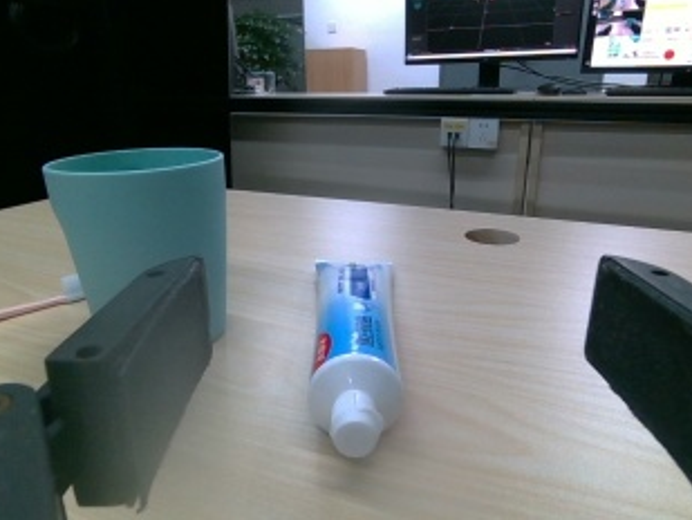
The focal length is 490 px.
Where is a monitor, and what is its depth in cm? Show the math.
Position in the image: (475, 21)
Endpoints: (406, 34), (581, 34)
Span in pixels = 581 - 406 = 175 px
Real span: about 58.4 cm
Distance from the camera = focal length * real span / span in pixels = 490 * 58.4 / 175 = 163.5 cm
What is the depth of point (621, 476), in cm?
17.5
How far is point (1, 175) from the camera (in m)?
1.205
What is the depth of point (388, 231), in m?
0.463
